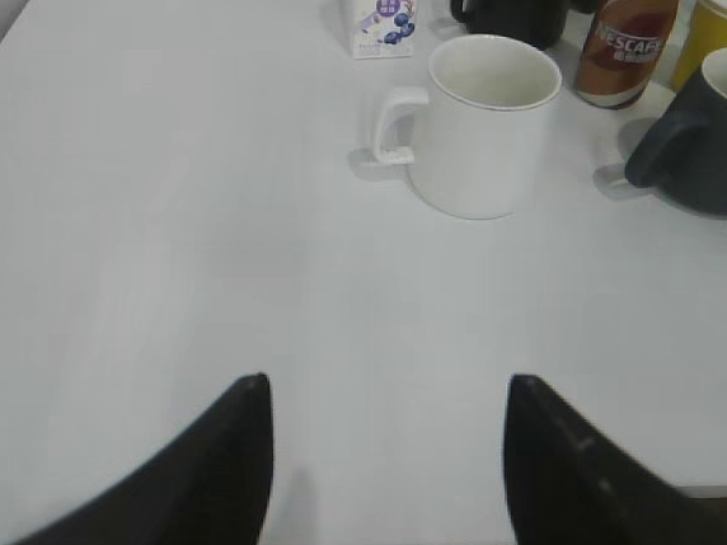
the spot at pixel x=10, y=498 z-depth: 28 cm
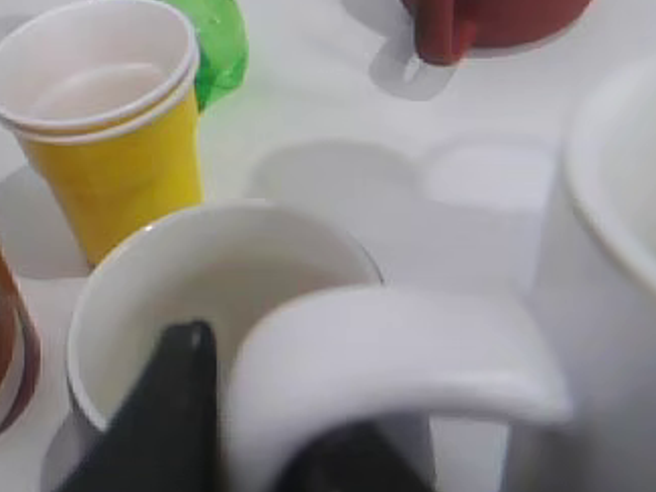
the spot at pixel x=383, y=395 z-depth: 9 cm
